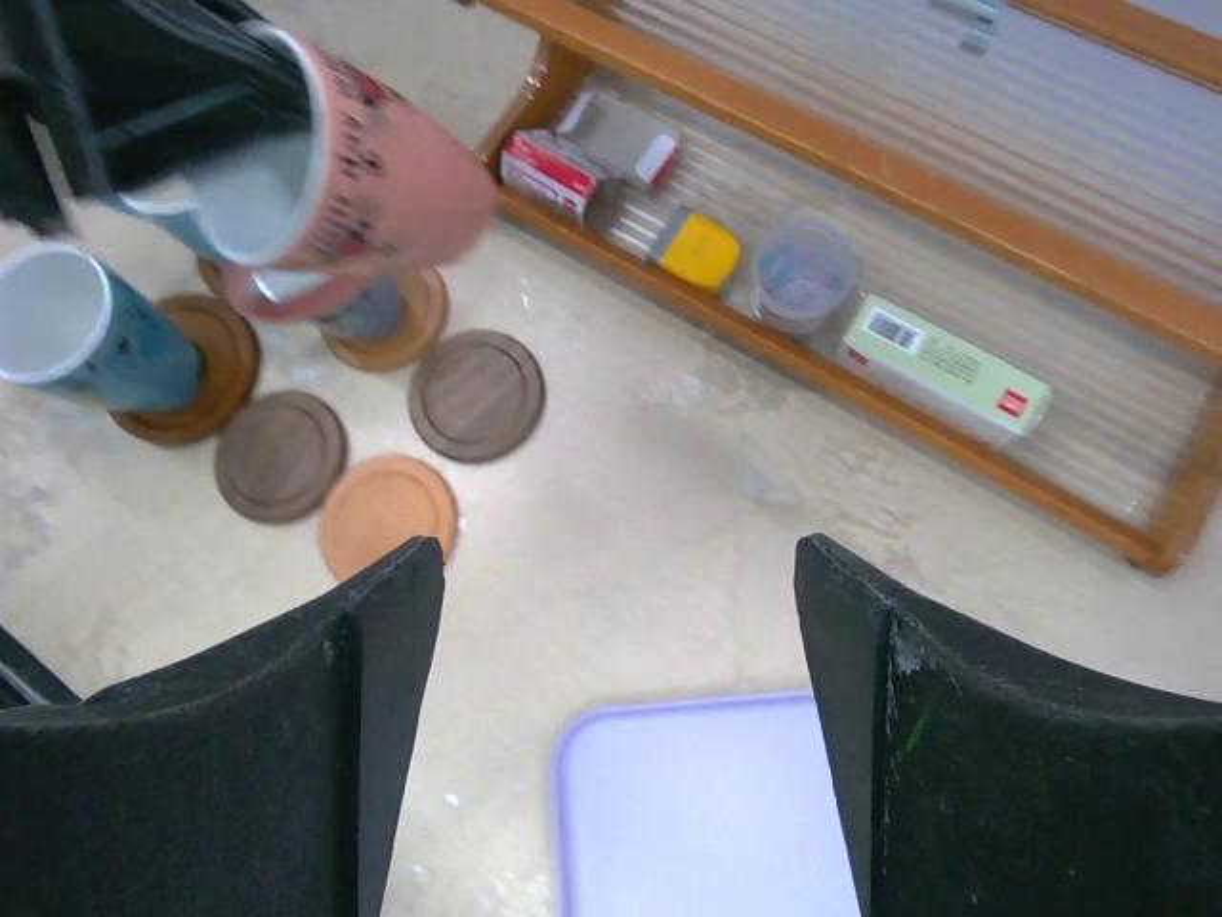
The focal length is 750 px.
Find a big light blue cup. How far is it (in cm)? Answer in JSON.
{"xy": [128, 373], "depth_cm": 43.5}
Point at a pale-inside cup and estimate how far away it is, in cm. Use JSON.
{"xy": [58, 304], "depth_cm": 45.2}
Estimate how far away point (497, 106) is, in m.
0.550
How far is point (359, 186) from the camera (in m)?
0.223
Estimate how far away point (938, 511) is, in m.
0.457
